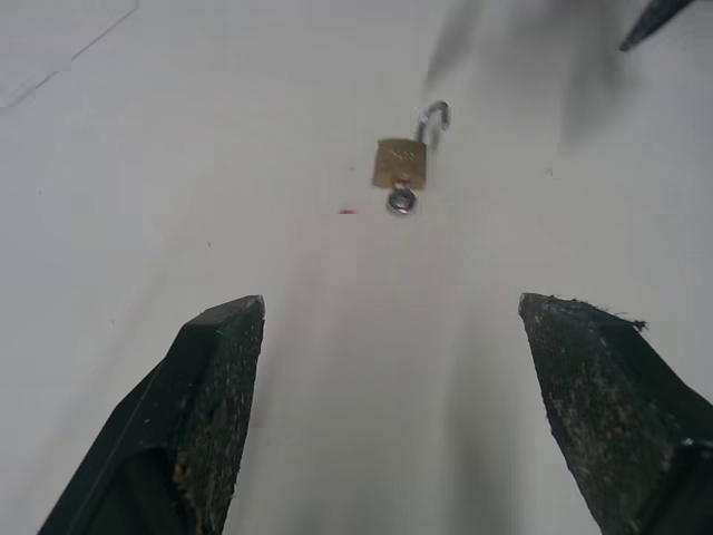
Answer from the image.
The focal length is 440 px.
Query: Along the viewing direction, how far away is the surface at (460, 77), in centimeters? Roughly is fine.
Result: 24 cm
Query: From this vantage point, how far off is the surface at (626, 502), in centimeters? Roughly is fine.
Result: 6 cm
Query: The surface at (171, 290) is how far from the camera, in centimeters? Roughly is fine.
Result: 17 cm
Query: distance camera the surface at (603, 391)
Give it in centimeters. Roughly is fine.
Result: 7 cm
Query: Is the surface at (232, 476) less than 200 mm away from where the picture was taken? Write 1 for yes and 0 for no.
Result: 1
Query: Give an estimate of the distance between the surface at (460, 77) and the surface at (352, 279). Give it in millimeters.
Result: 143 mm
